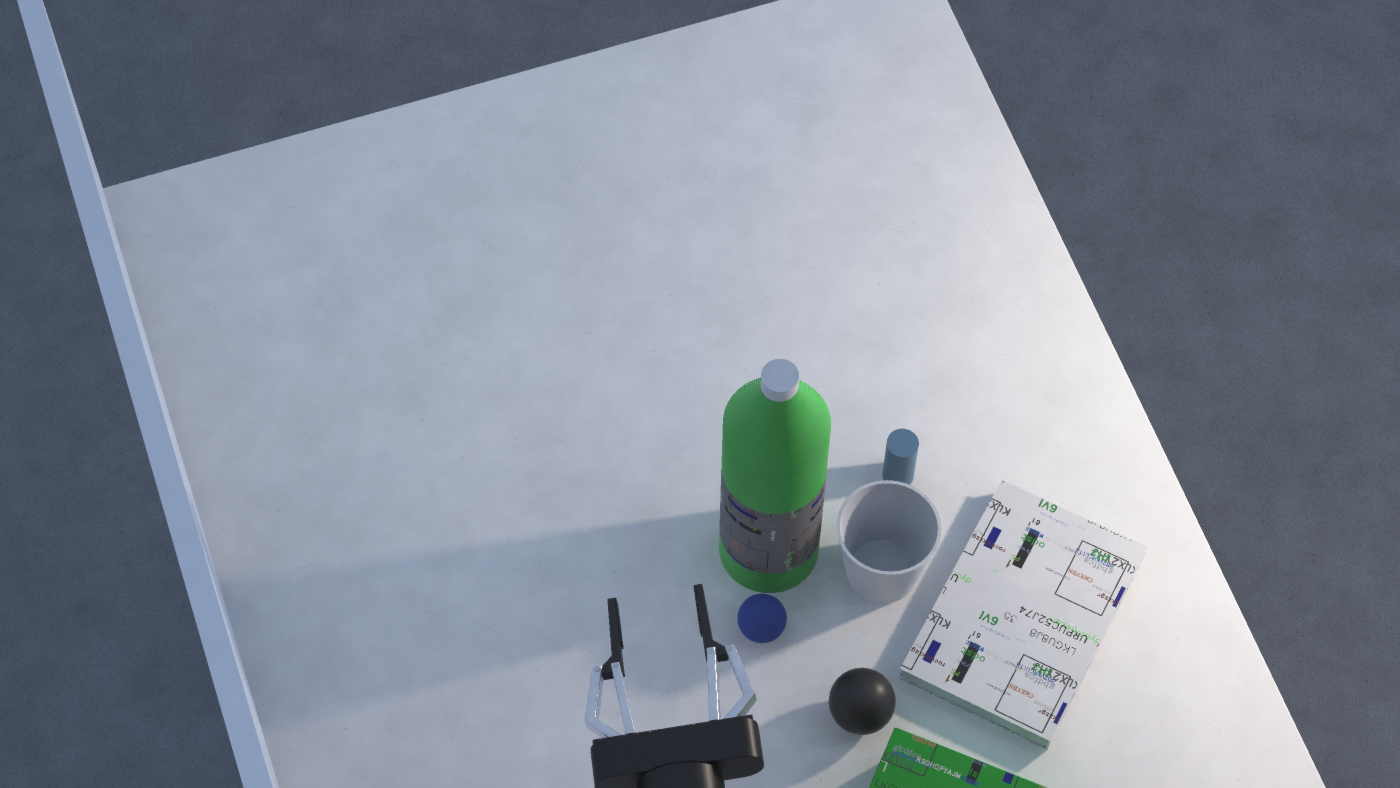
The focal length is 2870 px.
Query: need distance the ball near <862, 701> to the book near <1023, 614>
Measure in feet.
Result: 0.6
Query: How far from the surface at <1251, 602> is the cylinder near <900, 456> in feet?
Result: 3.4
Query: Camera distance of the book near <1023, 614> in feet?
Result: 8.1
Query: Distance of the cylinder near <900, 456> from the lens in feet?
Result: 8.2
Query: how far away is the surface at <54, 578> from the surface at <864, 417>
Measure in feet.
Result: 4.1
